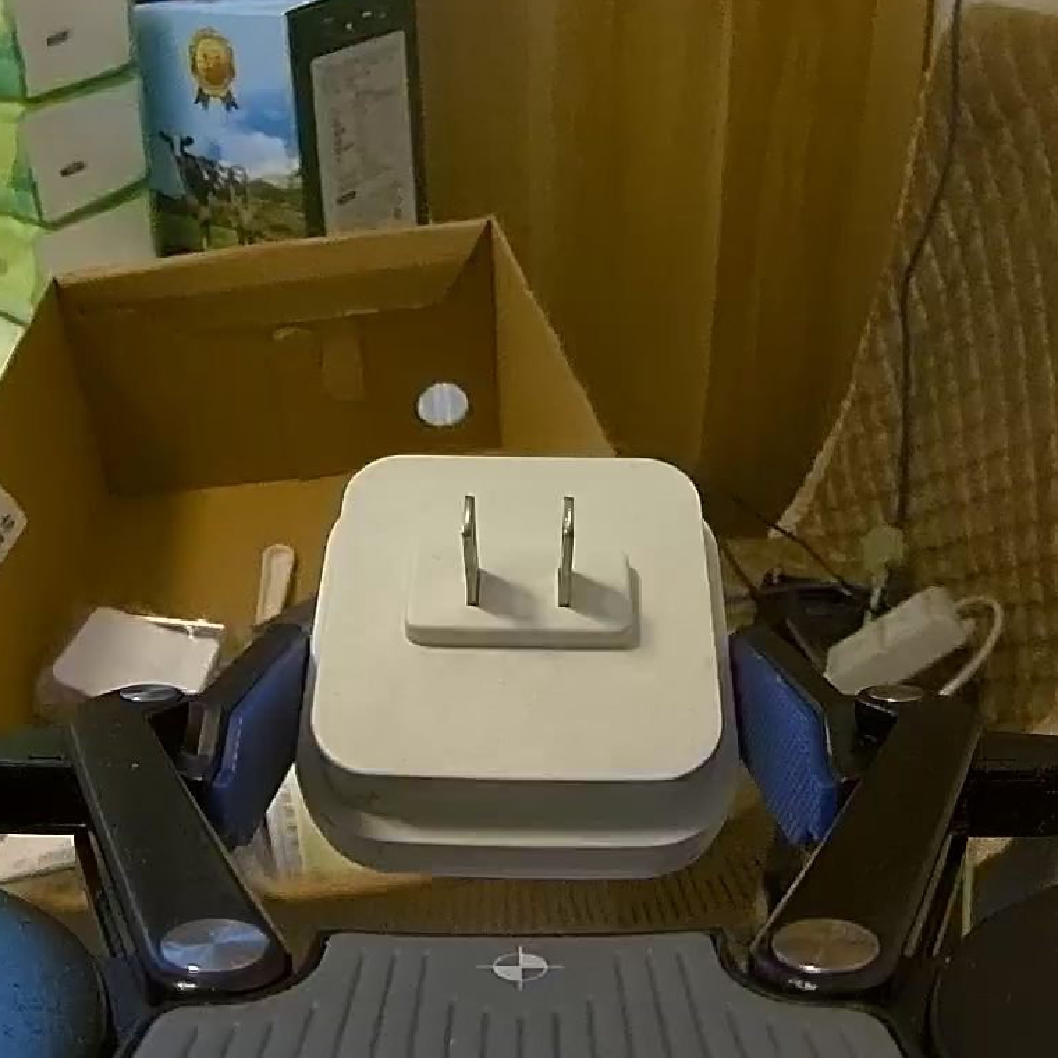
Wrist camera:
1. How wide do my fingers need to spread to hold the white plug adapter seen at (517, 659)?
That'd be about 0.051 metres.
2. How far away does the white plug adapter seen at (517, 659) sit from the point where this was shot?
The depth is 0.124 metres.
